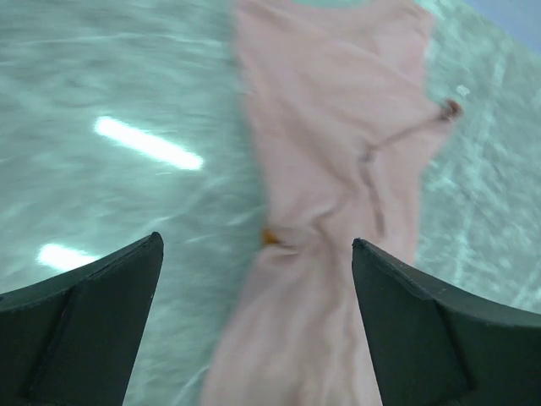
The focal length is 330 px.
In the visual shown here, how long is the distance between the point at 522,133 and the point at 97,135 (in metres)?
0.493

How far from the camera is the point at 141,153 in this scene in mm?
308

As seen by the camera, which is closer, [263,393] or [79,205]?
[79,205]

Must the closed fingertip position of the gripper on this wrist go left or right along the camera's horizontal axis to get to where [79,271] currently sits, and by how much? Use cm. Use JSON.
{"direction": "left", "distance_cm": 5.2}

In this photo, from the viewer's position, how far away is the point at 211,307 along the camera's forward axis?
13.16 inches

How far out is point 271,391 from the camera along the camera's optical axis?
1.169 ft

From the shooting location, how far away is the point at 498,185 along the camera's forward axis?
1.351ft

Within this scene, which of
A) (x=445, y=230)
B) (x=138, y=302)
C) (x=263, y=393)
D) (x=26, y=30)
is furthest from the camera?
(x=445, y=230)

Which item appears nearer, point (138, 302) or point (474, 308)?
point (474, 308)

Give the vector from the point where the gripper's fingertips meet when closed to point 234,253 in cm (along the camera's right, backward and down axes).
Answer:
(-2.9, -18.7, 3.1)

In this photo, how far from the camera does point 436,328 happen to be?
0.074 meters

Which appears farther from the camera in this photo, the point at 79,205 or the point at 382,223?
the point at 382,223

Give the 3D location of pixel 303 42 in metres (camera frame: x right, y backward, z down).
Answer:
(0.035, -0.337, -0.166)

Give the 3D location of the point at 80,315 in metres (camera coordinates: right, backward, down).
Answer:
(-0.050, -0.086, 0.029)

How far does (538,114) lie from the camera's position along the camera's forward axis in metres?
0.420

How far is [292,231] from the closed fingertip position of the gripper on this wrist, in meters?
0.160

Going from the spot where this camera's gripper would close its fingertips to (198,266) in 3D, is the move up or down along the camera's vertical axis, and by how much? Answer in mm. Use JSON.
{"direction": "down", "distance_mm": 43}

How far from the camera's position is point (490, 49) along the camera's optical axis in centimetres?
39.4

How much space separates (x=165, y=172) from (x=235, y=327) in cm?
17.2

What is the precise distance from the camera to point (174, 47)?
12.14 inches

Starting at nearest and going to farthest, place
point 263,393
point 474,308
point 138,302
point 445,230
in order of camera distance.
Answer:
point 474,308
point 138,302
point 263,393
point 445,230

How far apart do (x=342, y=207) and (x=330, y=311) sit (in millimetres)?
119

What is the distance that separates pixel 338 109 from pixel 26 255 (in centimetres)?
33.0

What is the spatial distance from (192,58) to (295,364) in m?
0.334

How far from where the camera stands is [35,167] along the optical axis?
28.8cm

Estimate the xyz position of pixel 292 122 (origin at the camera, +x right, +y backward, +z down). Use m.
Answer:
(0.023, -0.319, -0.080)

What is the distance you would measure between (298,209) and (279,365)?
0.177m
